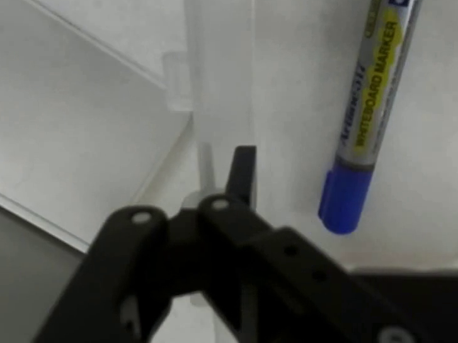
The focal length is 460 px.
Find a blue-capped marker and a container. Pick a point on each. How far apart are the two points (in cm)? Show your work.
Blue-capped marker: at (376, 78), depth ≈ 18.0 cm
Container: at (445, 78), depth ≈ 20.0 cm
Gap in the image plane ≈ 3.4 cm
Depth gap = 20.0 − 18.0 = 2.0 cm
Total distance = √(gap in the image plane² + depth gap²) = √(3.4² + 2.0²) = 3.9 cm
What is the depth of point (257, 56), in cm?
20.2
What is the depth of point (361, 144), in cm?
19.3
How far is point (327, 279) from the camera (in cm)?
8.5
